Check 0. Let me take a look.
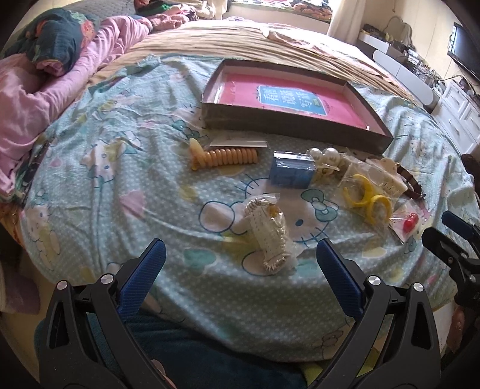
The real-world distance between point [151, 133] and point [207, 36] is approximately 0.799 m.
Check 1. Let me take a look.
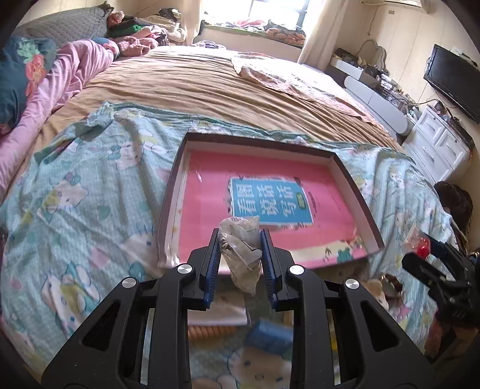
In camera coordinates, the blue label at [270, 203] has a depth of 0.265 m.
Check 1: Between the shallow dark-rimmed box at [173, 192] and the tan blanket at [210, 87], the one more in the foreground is the shallow dark-rimmed box.
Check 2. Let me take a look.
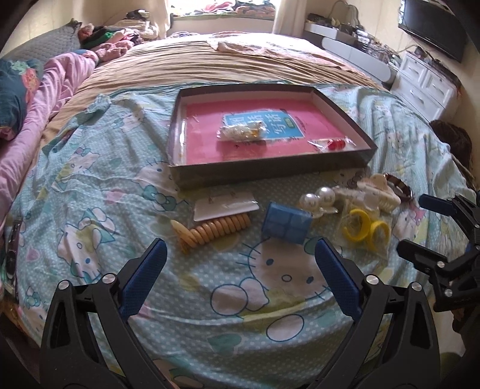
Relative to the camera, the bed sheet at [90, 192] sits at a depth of 0.201 m.
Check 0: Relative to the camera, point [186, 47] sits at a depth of 0.509 m.
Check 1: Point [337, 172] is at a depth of 0.335 m.
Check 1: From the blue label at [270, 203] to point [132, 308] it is 0.234 m.
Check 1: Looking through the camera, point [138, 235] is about 0.194 m away.
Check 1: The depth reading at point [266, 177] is 0.302 m.
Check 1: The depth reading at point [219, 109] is 0.445 m.
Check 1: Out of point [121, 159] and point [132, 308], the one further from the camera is point [121, 159].
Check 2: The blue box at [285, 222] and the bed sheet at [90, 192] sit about 0.259 m from each other.
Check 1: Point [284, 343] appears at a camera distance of 0.124 m.
